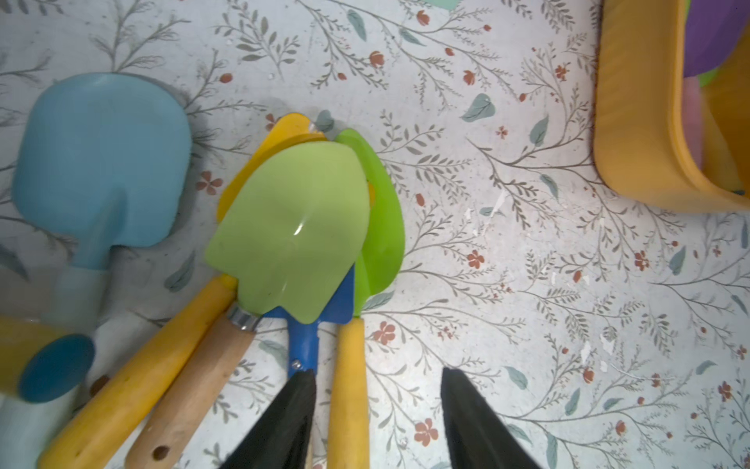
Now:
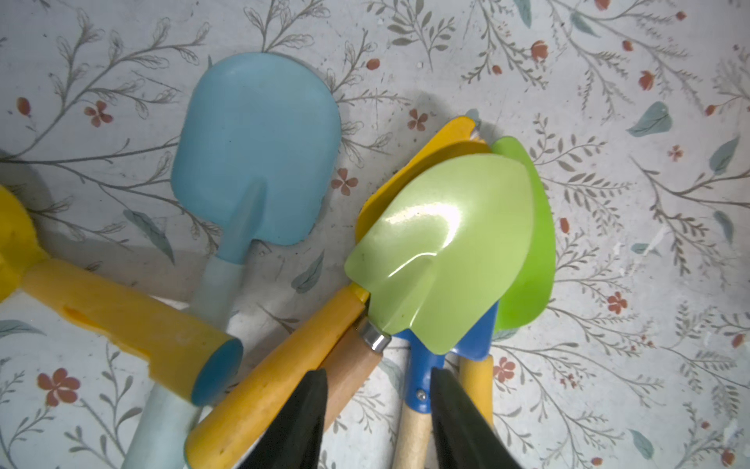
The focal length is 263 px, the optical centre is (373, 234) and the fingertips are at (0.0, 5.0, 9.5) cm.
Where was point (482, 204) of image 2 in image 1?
[321, 184]
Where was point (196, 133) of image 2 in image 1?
[38, 151]
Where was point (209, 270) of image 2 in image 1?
[64, 279]
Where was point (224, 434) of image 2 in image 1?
[81, 435]
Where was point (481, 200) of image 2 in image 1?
[319, 181]
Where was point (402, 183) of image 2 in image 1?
[247, 175]
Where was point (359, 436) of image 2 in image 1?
[251, 422]
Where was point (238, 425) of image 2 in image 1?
[97, 423]
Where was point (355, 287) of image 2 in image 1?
[223, 276]
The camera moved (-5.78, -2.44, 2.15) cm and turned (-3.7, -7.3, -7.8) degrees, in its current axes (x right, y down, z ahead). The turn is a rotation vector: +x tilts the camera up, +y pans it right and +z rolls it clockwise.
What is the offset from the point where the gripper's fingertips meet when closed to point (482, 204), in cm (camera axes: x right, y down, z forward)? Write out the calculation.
Match in image 1: (321, 184)
Lens distortion: small
Corrected for the turn = (321, 184) rotated by (3.7, 7.3, 7.8) degrees = (363, 163)
Disparity in x = 363 - 482 = -119 px
Pixels from centre = 363 - 373 = -10 px
Depth = (focal length * move right - pixels from centre * move ahead) / disparity = (263 * (-5.78) - (-10) * 2.15) / (-119) = (-1520.14 - (-21.5)) / (-119) = -1498.64 / (-119) = 12.6 cm
Right of the camera = (x - centre x) * depth / focal length = (482 - 373) * 12.6 / 263 = 5.2 cm
Down from the camera = (y - centre y) * depth / focal length = (204 - 234) * 12.6 / 263 = -1.4 cm
Offset = (right, down, depth) - fingertips = (5.2, -1.4, 12.6) - (0.0, 5.0, 9.5) = (5.2, -6.4, 3.1) cm
Would closing now pinch that exact spot? no
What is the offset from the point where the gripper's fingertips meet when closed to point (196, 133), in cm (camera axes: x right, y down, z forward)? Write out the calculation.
Match in image 1: (38, 151)
Lens distortion: small
Corrected for the turn = (38, 151) rotated by (3.7, 7.3, 7.8) degrees = (120, 106)
Disparity in x = 120 - 196 = -76 px
Pixels from centre = 120 - 373 = -253 px
Depth = (focal length * move right - pixels from centre * move ahead) / disparity = (263 * (-5.78) - (-253) * 2.15) / (-76) = (-1520.14 - (-543.95)) / (-76) = -976.19 / (-76) = 12.8 cm
Right of the camera ~ -8.7 cm
Down from the camera ~ -4.6 cm
Offset = (right, down, depth) - fingertips = (-8.7, -4.6, 12.8) - (0.0, 5.0, 9.5) = (-8.7, -9.6, 3.3) cm
Would closing now pinch that exact spot? no
